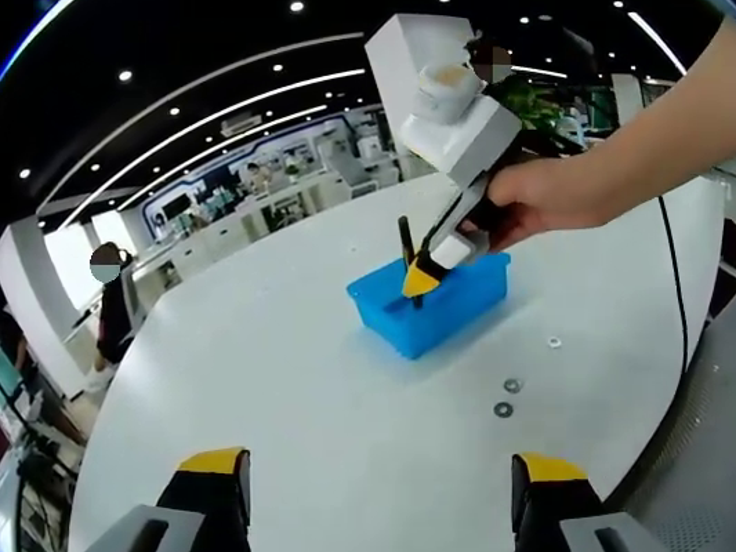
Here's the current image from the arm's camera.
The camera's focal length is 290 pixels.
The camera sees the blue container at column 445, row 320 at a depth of 29.0 cm.
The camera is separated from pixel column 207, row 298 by 68.7 cm.
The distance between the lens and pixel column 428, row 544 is 12.5 cm.
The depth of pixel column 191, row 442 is 26.3 cm.
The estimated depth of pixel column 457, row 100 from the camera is 14.9 cm.
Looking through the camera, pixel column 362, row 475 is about 19.0 cm away.
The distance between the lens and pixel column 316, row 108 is 472.5 cm.
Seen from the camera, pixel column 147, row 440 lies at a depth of 27.8 cm.
